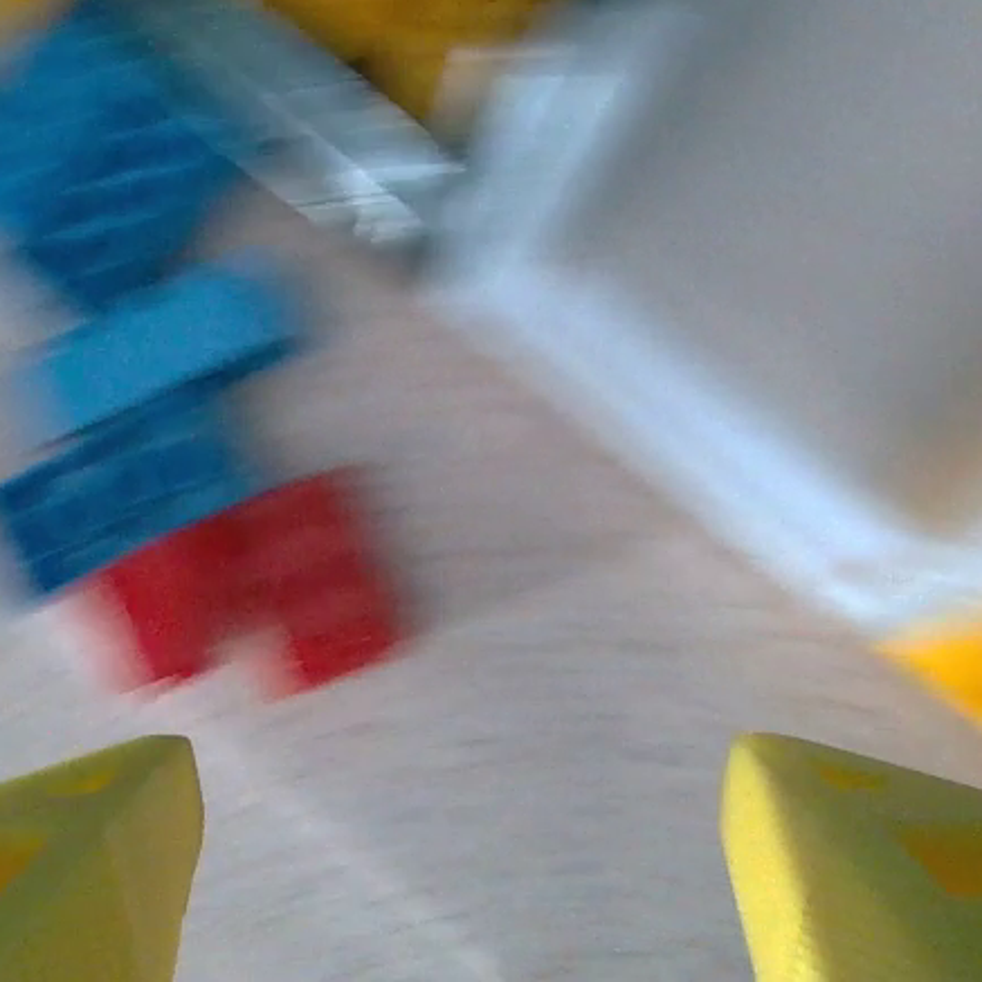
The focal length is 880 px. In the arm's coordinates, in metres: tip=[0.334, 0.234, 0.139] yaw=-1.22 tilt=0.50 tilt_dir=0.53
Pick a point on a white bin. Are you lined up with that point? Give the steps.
White bin: at (803, 196)
Where the gripper would land: (507, 602)
Error right in the picture ≈ 0.074 m
Error up in the picture ≈ 0.100 m
Picture right, in the arm's axes = (cos(yaw), sin(yaw)) = (cos(-1.22), sin(-1.22)) = (0.344, -0.939)
Picture up, in the arm's axes = (-sin(yaw), cos(yaw)) = (0.939, 0.344)
Move = error right · picture right + error up · picture up = 0.074 · (0.344, -0.939) + 0.100 · (0.939, 0.344) = (0.119, -0.035) m
Goal = tip + move = (0.334, 0.234) + (0.119, -0.035) = (0.453, 0.199) m
Length of the move = √(0.119² + (-0.035)²) = 0.124 m
Lined up (within 0.02 m)? 0.124 ≥ 0.02, so no
